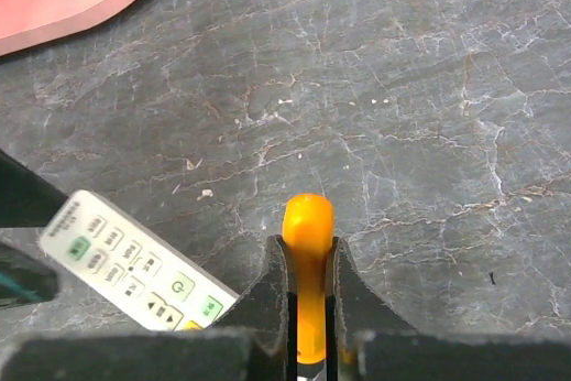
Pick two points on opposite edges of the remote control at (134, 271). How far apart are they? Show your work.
True size ≈ 3.6 cm
Endpoints: (112, 302), (159, 238)
Apparent size = √((159 − 112)² + (302 − 238)²) = 79 px
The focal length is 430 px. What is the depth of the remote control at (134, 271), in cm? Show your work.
Distance = focal length × true size ÷ apparent size = 430 × 3.6 ÷ 79 = 19.6 cm
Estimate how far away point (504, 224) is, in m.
0.22
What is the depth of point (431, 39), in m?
0.26
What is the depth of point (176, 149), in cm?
28.8
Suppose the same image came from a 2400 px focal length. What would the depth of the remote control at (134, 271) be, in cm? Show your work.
Distance = focal length × true size ÷ apparent size = 2400 × 3.6 ÷ 79 = 109.4 cm
